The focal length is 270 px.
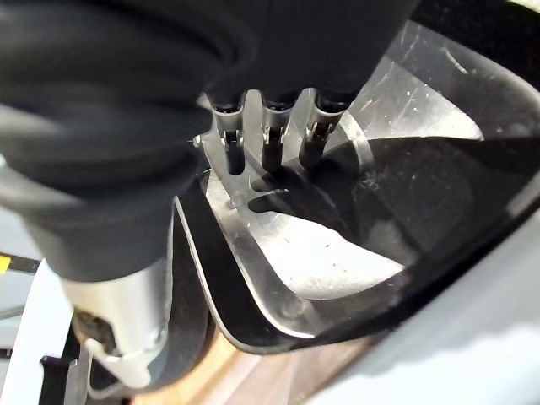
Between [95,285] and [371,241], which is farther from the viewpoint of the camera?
[371,241]

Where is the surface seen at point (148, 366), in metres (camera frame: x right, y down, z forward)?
(-0.041, 0.057, 0.101)

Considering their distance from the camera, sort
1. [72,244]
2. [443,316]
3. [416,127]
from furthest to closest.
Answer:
1. [416,127]
2. [443,316]
3. [72,244]

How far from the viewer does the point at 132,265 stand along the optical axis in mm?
72

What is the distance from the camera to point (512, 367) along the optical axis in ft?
0.25

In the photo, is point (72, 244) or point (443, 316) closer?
point (72, 244)

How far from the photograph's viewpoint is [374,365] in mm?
93

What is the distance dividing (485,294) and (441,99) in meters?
0.08

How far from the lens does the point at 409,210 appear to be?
0.11 meters

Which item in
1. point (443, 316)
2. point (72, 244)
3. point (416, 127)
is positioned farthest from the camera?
point (416, 127)

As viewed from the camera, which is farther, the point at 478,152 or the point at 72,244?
the point at 478,152

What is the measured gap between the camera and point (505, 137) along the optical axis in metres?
0.10

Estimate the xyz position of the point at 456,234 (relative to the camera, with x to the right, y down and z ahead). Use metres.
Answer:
(0.074, 0.007, 0.099)

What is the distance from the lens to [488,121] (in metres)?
0.10

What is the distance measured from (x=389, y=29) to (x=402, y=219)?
0.07m

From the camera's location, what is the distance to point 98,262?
0.07 meters

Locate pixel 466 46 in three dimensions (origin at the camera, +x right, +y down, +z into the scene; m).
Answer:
(0.091, -0.074, 0.115)

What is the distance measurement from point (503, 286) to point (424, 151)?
0.199 ft

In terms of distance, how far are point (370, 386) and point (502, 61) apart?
13.5 cm

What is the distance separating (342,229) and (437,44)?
0.10 metres

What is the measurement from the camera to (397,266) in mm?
108

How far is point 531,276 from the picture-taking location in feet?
0.25

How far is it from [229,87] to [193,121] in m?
0.02
